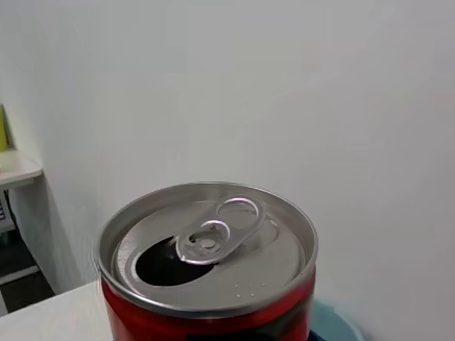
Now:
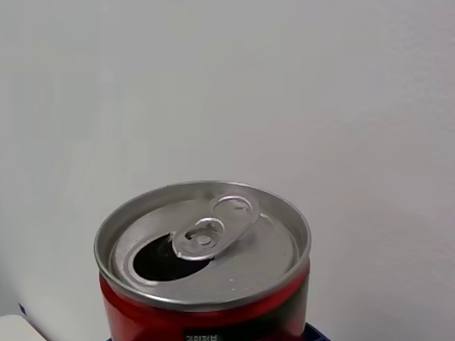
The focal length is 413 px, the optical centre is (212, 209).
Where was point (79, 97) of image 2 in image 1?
[183, 106]
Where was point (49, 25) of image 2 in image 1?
[164, 56]
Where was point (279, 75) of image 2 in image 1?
[307, 95]
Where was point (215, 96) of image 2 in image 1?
[271, 107]
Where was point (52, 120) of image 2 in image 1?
[162, 121]
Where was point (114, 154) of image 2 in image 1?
[205, 146]
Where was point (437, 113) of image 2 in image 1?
[388, 119]
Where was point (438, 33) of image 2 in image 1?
[386, 75]
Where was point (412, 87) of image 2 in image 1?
[376, 104]
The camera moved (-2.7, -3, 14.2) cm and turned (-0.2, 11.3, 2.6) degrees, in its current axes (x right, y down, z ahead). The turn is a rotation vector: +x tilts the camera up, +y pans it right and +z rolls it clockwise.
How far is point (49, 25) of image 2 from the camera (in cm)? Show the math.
Match in image 1: (164, 56)
Lens distortion: small
With the camera's turn undone = (164, 56) rotated by (0.2, -11.3, -2.6) degrees = (71, 52)
Parallax in y = 52 − 25 = 27 px
Pixels from centre = 52 − 209 = -157 px
Depth = (focal length × move down − pixels from centre × move ahead) ÷ parallax = (413 × (-3) − (-157) × 14.2) ÷ 27 = (-1239 − (-2229.4)) ÷ 27 = 990.4 ÷ 27 = 36.7 cm
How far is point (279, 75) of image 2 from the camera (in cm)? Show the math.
Match in image 1: (307, 95)
Lens distortion: small
With the camera's turn undone = (307, 95) rotated by (0.2, -11.3, -2.6) degrees = (219, 94)
Parallax in x = 219 − 279 = -60 px
Pixels from centre = 219 − 212 = 7 px
Depth = (focal length × move right − pixels from centre × move ahead) ÷ parallax = (413 × (-2.7) − 7 × 14.2) ÷ (-60) = (-1115.1 − 99.4) ÷ (-60) = -1214.5 ÷ (-60) = 20.2 cm
